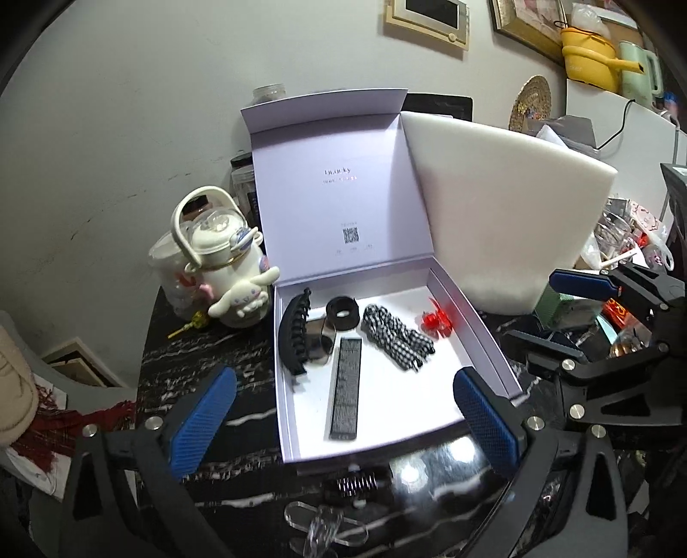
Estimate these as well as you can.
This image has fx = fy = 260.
Question: What is the distance between the camera and the spot at pixel (499, 313)? Roughly is fine.
Answer: 33 cm

Question: Camera distance of the spot at pixel (212, 91)? Roughly is fine.
Answer: 34 cm

Question: What's the range from the camera to the spot at pixel (513, 440)? Roughly is fine.
Answer: 6 cm

Question: For this image, determine the depth of the spot at pixel (319, 332). Roughly is fine.
Answer: 29 cm

Question: How far away from the viewer does the spot at pixel (294, 177) sit? Roughly is fine.
Answer: 32 cm

